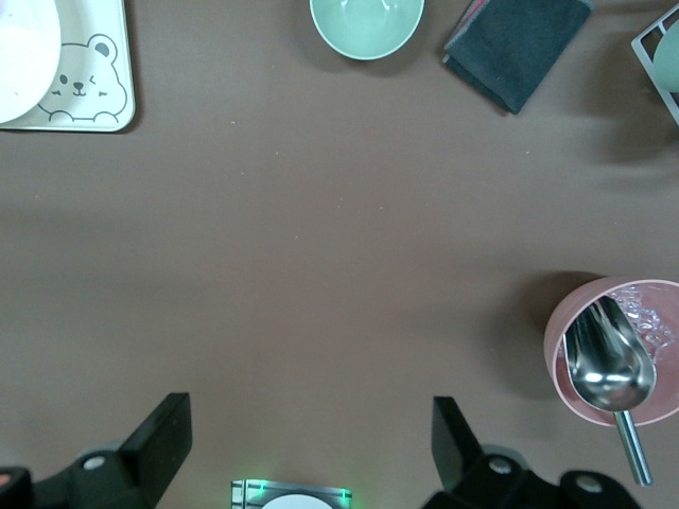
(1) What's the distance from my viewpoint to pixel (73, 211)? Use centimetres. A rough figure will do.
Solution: Around 55 centimetres.
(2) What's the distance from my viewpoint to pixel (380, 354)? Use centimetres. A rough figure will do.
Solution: Around 60 centimetres.
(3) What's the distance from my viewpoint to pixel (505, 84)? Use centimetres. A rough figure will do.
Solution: Around 48 centimetres.
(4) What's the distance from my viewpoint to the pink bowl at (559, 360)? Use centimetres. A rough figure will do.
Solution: Around 54 centimetres.
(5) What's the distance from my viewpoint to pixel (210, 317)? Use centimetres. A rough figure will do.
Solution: Around 59 centimetres.
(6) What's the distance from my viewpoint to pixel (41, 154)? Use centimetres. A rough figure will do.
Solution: Around 53 centimetres.
